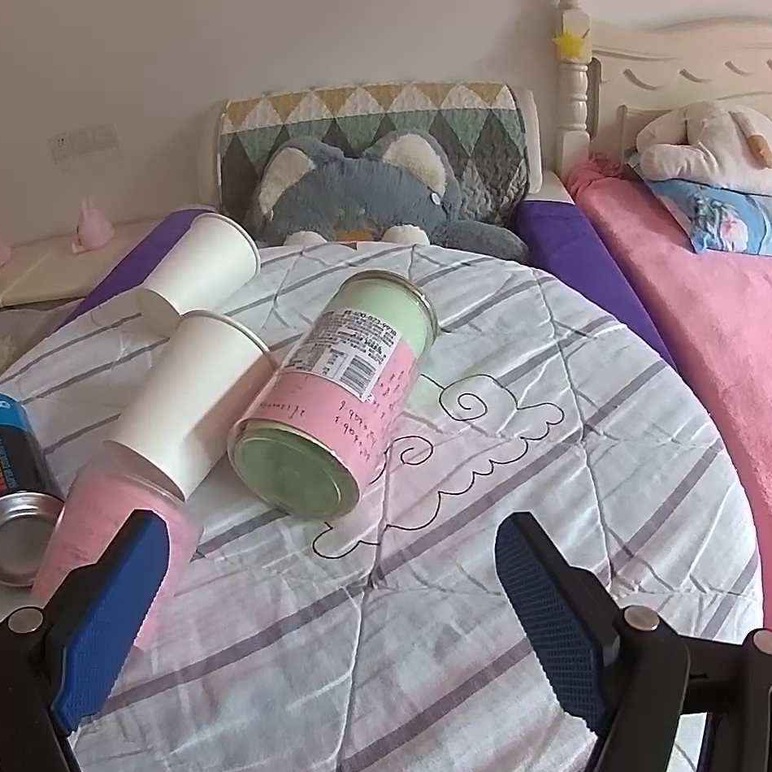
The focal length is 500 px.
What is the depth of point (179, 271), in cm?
36.2
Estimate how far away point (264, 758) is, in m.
0.151
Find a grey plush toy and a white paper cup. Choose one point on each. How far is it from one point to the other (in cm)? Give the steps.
Grey plush toy: at (400, 192), depth: about 86.8 cm
White paper cup: at (214, 258), depth: about 37.4 cm
Offset in the image plane: about 34.0 cm
Depth offset = 86.8 - 37.4 = 49.4 cm
Straight-line distance = sqrt(offset in the image plane^2 + depth offset^2) = sqrt(34.0^2 + 49.4^2) = 60.0 cm
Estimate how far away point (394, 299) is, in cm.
27.5
